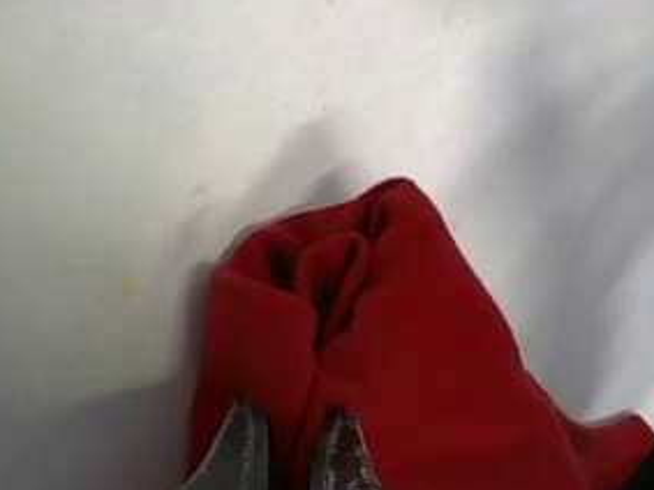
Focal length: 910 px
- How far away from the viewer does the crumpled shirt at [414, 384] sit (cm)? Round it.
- 16cm
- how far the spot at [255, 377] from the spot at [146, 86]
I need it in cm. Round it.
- 5cm
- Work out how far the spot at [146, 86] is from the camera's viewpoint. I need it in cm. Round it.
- 15cm
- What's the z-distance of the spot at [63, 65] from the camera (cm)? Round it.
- 14cm
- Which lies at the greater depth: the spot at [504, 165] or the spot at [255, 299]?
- the spot at [504, 165]
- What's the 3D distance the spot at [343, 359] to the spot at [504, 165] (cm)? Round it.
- 11cm
